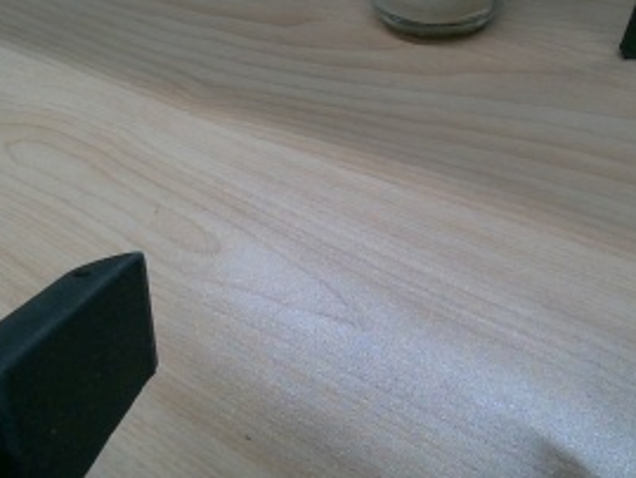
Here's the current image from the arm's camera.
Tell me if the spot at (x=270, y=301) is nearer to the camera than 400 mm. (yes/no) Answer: yes
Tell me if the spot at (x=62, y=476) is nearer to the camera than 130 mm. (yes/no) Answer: yes
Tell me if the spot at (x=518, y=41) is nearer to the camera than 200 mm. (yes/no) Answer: no
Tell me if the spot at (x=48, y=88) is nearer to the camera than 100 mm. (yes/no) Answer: no
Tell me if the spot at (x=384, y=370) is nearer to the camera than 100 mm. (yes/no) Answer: no
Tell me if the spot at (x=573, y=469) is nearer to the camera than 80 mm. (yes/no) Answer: no
